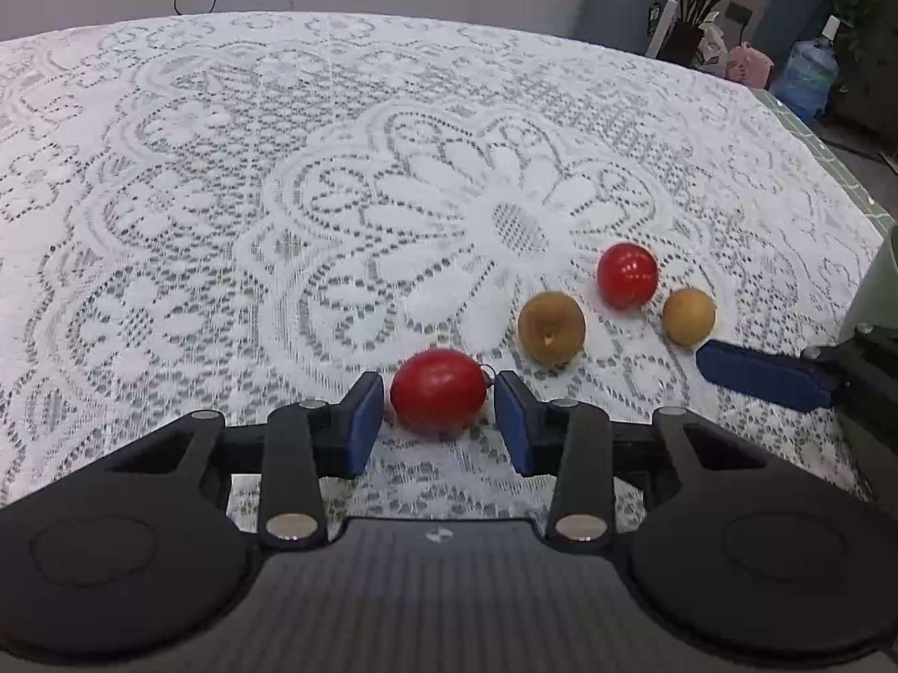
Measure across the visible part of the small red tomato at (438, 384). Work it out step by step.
Real size ≈ 2.7 cm
Opposite edges: (438, 348), (438, 431)
Size in pixels = 431 - 348 = 83 px
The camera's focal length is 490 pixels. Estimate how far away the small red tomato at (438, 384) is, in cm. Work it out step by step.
Depth = focal length · real size / size in pixels = 490 · 2.7 / 83 = 15.9 cm
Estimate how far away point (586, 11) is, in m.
1.349
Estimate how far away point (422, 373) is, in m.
0.154
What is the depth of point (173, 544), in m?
0.050
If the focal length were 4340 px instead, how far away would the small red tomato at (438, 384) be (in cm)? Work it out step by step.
Depth = focal length · real size / size in pixels = 4340 · 2.7 / 83 = 141.2 cm
